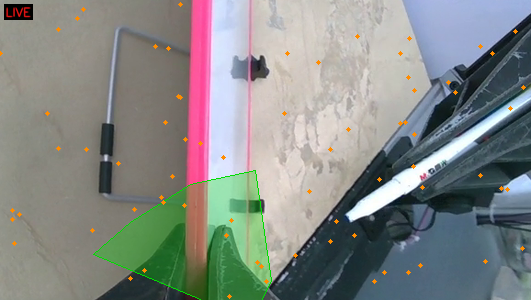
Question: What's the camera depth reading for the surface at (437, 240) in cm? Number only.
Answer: 72.6

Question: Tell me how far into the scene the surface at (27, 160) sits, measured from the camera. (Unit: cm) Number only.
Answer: 27.8

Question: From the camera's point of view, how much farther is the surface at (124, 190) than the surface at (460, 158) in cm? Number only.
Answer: 13.6

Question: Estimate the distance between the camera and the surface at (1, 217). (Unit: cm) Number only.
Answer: 26.0

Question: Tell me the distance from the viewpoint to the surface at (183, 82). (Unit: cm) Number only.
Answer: 38.8

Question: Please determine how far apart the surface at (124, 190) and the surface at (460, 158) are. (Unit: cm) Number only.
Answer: 25.5

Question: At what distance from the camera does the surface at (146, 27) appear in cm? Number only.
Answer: 36.6

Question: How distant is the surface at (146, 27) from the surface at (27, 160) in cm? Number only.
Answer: 16.5

